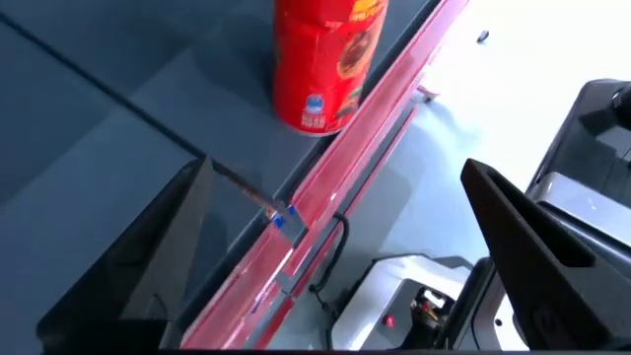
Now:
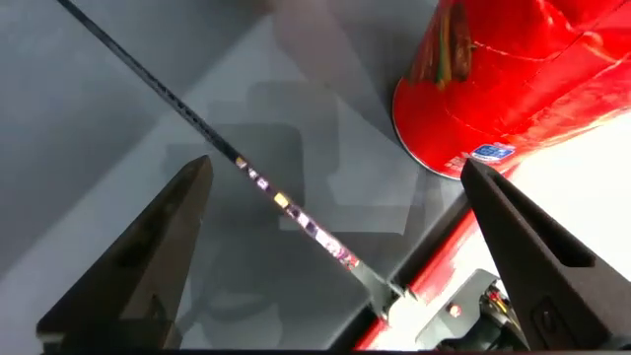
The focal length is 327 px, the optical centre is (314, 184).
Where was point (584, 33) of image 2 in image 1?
[324, 24]
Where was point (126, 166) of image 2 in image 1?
[83, 139]
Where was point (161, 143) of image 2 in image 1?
[110, 122]
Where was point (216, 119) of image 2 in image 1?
[153, 105]
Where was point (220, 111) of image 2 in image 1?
[156, 100]
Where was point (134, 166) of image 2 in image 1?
[89, 138]
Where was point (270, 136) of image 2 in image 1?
[193, 114]
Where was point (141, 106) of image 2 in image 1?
[94, 100]
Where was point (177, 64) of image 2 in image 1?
[123, 72]
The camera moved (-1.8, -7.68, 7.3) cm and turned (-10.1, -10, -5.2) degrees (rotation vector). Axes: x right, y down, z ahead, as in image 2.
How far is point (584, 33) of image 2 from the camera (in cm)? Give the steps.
Match in image 1: (324, 24)
Lens distortion: small
With the camera's turn undone = (324, 24) rotated by (10.1, 10, 5.2) degrees = (406, -56)
Parallax in x = 406 - 584 = -178 px
Pixels from centre = 406 - 314 = 92 px
Depth = (focal length × move right - pixels from centre × move ahead) / parallax = (327 × (-1.8) - 92 × 7.3) / (-178) = (-588.6 - 671.6) / (-178) = -1260.2 / (-178) = 7.1 cm
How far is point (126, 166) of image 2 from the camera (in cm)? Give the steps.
Match in image 1: (83, 139)
Lens distortion: small
With the camera's turn undone = (83, 139) rotated by (10.1, 10, 5.2) degrees = (159, 68)
Parallax in y = 68 - 166 = -98 px
Pixels from centre = 68 - 184 = -116 px
Depth = (focal length × move down - pixels from centre × move ahead) / parallax = (327 × (-7.68) - (-116) × 7.3) / (-98) = (-2511.36 - (-846.8)) / (-98) = -1664.56 / (-98) = 17.0 cm
